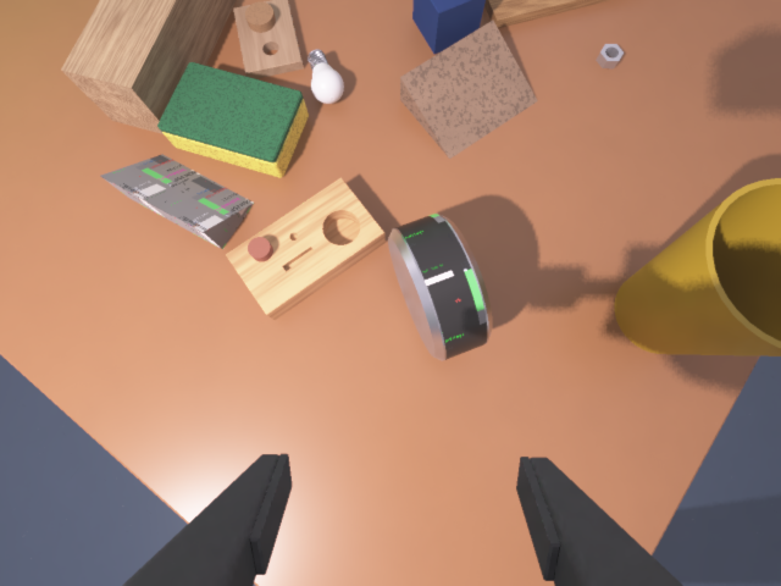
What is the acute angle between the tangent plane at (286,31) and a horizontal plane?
0 degrees.
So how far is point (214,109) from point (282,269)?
0.132 m.
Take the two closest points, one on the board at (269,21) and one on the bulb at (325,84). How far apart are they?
0.007 m.
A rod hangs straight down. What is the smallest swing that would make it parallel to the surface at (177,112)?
90 degrees.
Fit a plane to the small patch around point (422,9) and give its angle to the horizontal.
90 degrees.
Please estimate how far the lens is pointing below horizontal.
76 degrees.
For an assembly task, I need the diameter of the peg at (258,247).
0.015 m.
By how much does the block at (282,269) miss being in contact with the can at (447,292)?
0.015 m.
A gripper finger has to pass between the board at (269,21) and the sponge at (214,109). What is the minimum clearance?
0.016 m.
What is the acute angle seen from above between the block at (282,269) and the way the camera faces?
57 degrees.
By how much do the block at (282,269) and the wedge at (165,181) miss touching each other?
0.015 m.
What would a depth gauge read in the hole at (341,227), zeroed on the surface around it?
0.015 m.
